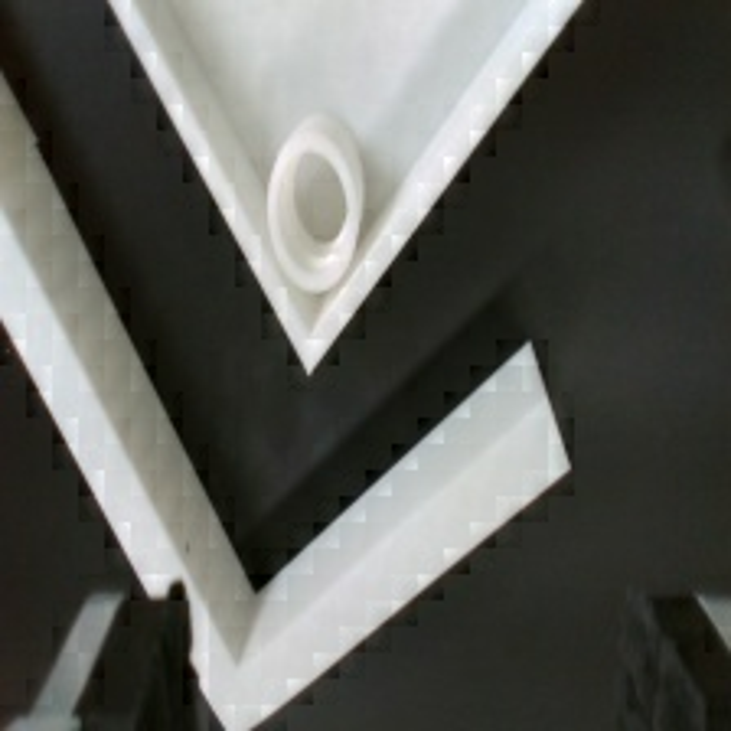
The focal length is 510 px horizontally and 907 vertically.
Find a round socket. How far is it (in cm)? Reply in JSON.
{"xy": [318, 190], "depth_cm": 20.7}
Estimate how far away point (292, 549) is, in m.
0.248
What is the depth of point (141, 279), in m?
0.222
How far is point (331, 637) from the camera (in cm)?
22.6
